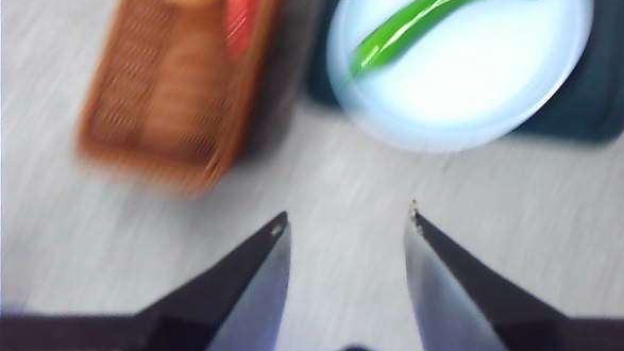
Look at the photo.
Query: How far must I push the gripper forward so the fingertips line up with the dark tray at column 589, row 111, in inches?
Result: 8
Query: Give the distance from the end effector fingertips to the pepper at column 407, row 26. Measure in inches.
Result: 11
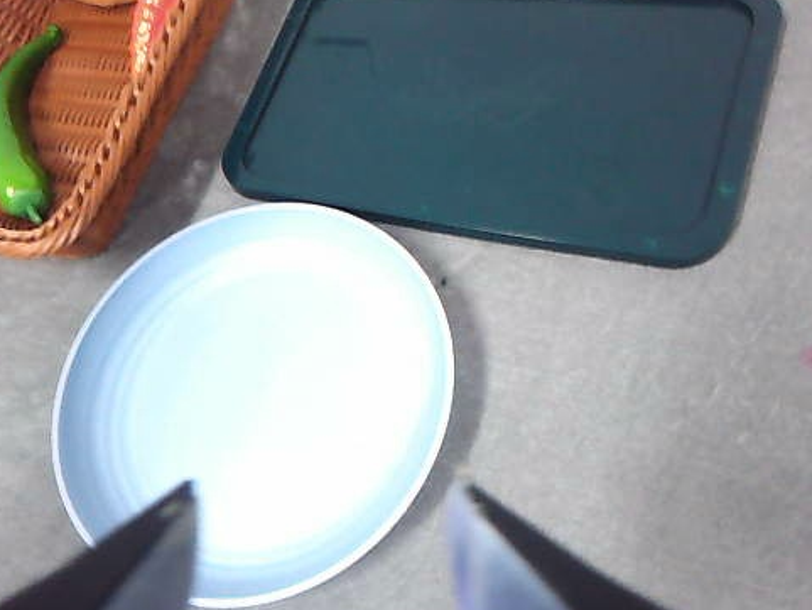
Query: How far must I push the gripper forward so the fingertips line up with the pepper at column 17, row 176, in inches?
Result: 12
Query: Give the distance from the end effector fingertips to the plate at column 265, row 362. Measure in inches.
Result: 10
